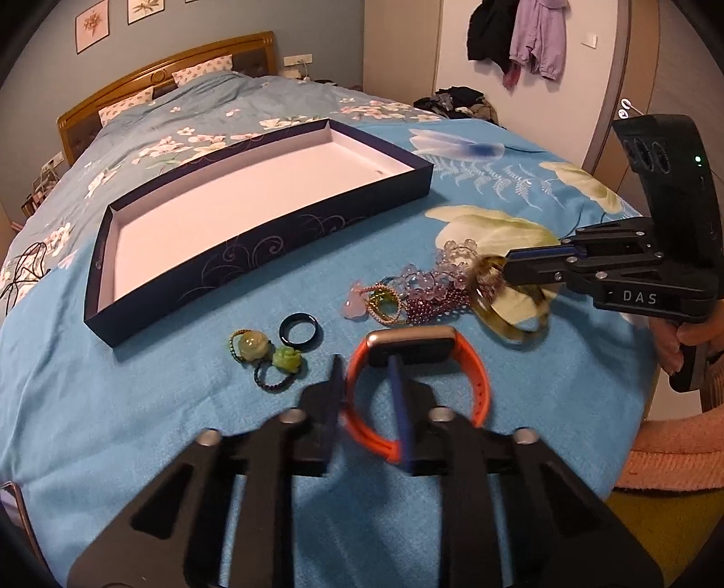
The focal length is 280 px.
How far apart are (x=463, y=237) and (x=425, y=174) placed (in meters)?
0.069

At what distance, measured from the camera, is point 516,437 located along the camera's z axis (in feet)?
0.205

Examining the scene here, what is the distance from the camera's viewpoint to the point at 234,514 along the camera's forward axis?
8.1 centimetres

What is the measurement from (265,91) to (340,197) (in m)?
1.442

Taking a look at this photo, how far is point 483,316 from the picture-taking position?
0.158m

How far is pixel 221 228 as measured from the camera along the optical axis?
21.2 centimetres

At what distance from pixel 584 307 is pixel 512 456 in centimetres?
17.1

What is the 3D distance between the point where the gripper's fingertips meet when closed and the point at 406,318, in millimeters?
43

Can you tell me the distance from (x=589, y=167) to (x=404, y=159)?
1486mm

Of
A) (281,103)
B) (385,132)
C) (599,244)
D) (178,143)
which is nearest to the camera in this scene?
(599,244)

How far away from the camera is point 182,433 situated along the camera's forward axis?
0.351ft

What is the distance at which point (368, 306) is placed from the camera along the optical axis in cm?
16.2

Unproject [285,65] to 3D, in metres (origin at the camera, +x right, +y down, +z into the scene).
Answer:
(-0.654, -1.863, 1.660)

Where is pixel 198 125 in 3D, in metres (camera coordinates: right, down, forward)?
(-0.566, -0.566, 0.698)

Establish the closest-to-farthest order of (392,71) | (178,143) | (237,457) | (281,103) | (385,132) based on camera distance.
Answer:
1. (237,457)
2. (385,132)
3. (178,143)
4. (281,103)
5. (392,71)

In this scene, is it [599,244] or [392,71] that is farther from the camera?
[392,71]

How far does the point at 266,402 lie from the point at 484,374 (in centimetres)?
10.9

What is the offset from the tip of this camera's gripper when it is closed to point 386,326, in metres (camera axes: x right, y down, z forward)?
(0.012, -0.015, 0.027)

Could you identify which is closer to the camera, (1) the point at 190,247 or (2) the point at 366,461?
(2) the point at 366,461

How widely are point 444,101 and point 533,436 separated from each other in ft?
5.984

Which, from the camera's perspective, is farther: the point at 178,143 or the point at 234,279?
the point at 178,143

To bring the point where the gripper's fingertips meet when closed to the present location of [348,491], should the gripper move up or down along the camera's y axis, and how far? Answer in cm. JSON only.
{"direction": "down", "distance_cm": 5.3}

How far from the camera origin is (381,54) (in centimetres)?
174.9

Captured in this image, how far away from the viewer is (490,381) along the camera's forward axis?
13.5 cm

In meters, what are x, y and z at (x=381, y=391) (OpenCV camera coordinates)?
(0.008, 0.049, 0.132)

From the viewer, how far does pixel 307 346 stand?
5.78 inches

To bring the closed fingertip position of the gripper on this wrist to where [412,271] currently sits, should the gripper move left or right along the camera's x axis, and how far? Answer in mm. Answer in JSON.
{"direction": "right", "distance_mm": 31}
